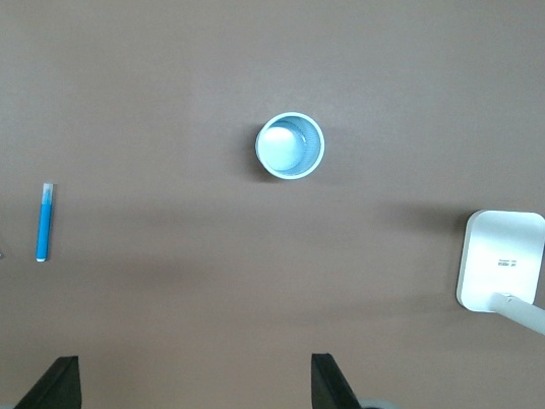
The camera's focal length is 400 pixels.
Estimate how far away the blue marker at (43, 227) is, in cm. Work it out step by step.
Real size ≈ 13.1 cm
Edges: (40, 262), (48, 184)
Size in the image = √((48 − 40)² + (262 − 184)²) = 78 px
Depth = focal length × real size / size in the image = 400 × 13.1 / 78 = 67.2 cm
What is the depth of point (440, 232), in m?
0.638
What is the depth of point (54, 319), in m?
0.683
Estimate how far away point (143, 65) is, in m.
0.611
